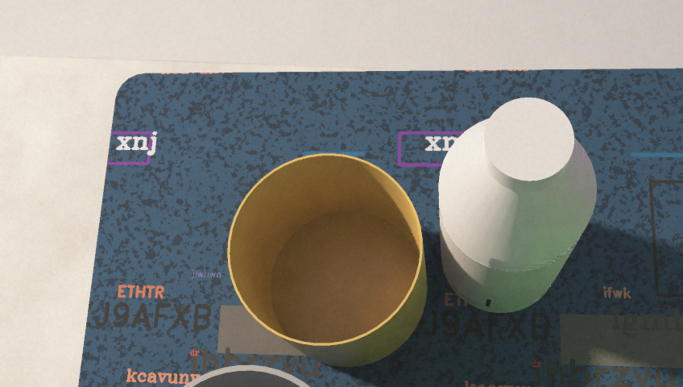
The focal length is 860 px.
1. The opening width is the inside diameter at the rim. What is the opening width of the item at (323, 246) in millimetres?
84 millimeters
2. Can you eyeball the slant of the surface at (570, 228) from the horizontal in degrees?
63 deg
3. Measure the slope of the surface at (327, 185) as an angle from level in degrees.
90 deg
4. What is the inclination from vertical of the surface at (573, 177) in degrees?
27 deg
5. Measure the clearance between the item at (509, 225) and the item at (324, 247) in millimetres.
9 millimeters
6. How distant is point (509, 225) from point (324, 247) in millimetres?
168 millimeters
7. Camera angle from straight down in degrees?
18 deg
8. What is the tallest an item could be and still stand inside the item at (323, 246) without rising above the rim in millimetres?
91 millimeters
